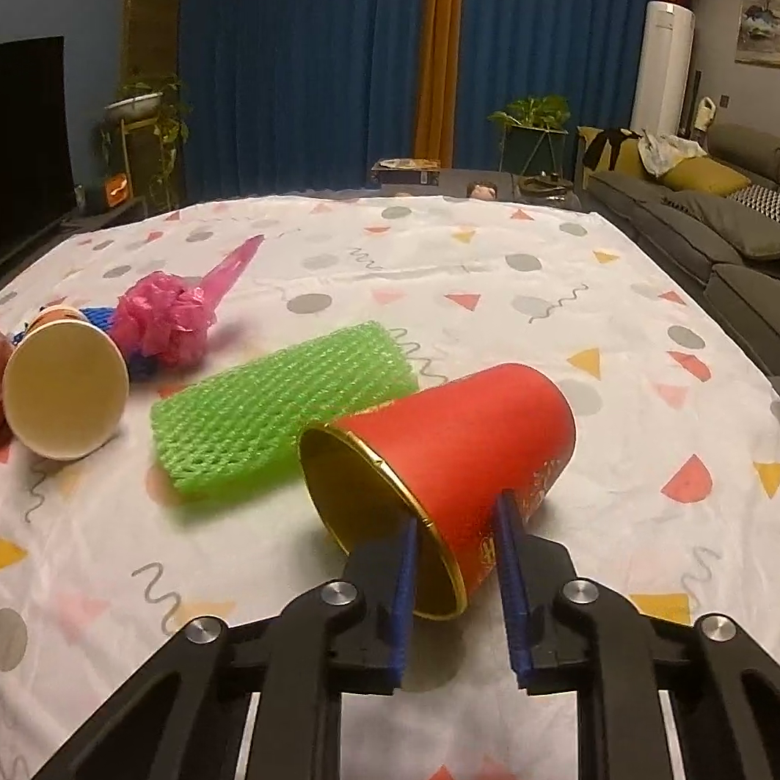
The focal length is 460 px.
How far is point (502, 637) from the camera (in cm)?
14.0
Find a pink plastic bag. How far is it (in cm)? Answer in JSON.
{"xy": [163, 316], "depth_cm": 21.2}
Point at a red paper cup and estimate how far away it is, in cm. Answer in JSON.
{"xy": [436, 456], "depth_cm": 12.1}
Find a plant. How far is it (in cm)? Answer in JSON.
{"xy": [530, 111], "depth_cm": 118.2}
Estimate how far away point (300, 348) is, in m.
0.206
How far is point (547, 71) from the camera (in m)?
2.516
